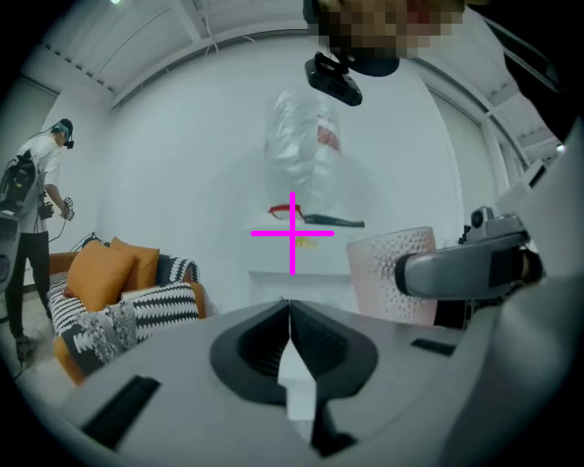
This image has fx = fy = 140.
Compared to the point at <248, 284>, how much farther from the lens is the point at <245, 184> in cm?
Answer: Approximately 31.6 centimetres
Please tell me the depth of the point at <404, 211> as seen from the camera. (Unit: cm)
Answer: Approximately 56.2 centimetres
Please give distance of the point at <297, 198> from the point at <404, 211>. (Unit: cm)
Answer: Approximately 58.3 centimetres
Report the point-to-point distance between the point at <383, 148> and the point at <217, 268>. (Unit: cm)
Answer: Approximately 104.2 centimetres
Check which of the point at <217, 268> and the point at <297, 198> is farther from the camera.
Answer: The point at <217, 268>
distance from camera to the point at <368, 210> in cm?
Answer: Approximately 57.2 centimetres
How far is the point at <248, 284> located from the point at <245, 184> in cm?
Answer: Approximately 48.6 centimetres
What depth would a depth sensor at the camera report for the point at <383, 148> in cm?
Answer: Approximately 56.9 centimetres
